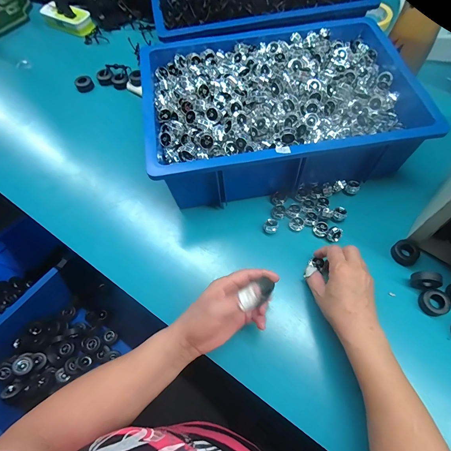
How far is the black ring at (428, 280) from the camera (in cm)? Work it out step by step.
Opposite edges: (409, 281), (442, 281)
Physical span ≈ 4.9 cm
Span in the image = 442 - 409 = 33 px
Focal length ≈ 260 px
Distance from the camera = focal length × physical span / span in the image = 260 × 4.9 / 33 = 38.6 cm
